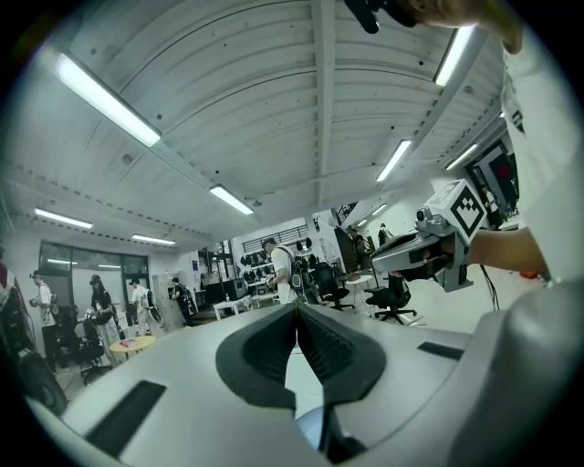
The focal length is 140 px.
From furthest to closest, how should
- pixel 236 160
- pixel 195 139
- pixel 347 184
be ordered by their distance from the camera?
1. pixel 347 184
2. pixel 236 160
3. pixel 195 139

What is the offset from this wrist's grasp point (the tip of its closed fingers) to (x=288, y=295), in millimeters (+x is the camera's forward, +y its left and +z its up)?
(1514, 97, -695)

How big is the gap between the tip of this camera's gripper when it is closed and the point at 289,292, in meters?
1.654

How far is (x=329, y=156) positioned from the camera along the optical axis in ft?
7.620

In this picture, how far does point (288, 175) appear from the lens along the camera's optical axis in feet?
8.563

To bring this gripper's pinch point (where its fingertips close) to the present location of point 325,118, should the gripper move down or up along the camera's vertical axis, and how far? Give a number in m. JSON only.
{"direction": "up", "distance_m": 1.446}

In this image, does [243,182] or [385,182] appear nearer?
[243,182]

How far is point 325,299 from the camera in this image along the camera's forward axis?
267.0 cm

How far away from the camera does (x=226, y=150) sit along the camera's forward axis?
1616 mm

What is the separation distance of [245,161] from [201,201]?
135.8cm

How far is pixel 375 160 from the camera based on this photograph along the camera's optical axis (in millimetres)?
2663

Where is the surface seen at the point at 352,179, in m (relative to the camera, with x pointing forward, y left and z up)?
(3.284, -1.463, 1.460)

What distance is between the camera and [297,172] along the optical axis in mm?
2602

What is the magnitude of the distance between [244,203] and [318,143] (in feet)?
5.514

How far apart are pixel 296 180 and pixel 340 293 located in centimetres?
254.9

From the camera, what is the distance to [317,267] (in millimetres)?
3216

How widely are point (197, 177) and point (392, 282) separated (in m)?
3.096

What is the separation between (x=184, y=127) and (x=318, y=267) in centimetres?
343.5

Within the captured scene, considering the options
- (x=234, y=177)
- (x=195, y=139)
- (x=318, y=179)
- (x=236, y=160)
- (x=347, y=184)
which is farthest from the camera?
(x=347, y=184)

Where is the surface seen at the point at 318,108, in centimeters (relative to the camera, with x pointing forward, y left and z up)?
(129.6, -27.4, 153.2)

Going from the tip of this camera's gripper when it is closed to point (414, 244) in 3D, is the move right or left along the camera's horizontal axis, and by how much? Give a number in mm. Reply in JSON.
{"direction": "right", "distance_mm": 168}

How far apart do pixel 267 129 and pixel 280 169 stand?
0.860 meters

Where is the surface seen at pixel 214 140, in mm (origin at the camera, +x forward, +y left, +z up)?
(1410, 1034, 1210)

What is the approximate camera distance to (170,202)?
7.000 feet

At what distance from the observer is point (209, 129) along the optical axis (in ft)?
4.022

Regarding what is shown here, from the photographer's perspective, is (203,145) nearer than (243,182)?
Yes

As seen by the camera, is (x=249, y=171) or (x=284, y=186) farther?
(x=284, y=186)
